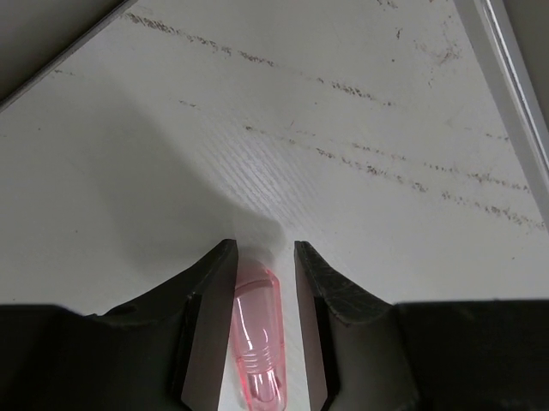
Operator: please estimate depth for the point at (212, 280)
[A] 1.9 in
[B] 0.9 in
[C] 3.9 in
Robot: C
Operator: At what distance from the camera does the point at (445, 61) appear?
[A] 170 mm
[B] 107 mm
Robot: A
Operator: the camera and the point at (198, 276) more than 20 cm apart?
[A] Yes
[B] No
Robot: B
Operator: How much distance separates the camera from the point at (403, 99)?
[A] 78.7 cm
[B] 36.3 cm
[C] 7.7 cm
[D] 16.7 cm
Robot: D
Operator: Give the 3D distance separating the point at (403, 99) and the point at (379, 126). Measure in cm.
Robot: 1.9 cm.
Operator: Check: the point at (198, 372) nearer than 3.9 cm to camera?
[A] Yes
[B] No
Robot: B
